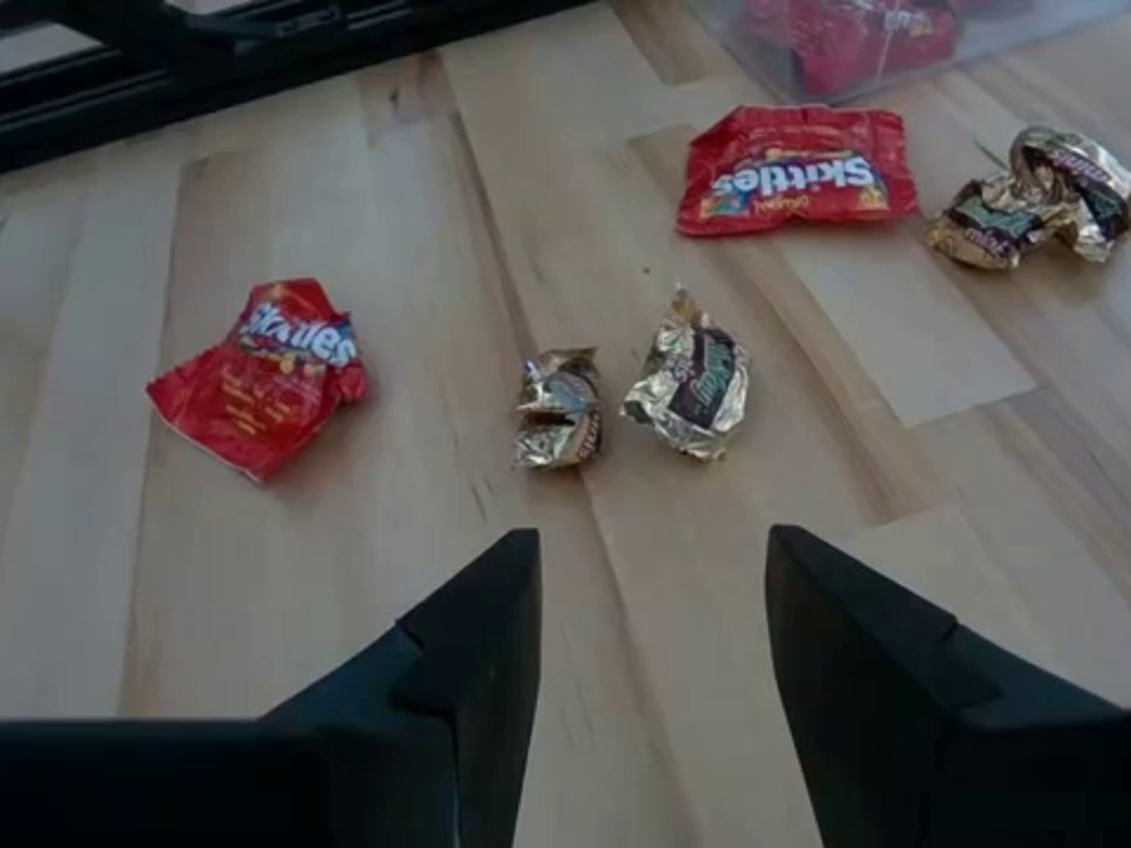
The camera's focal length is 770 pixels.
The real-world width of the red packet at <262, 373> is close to 7 cm.
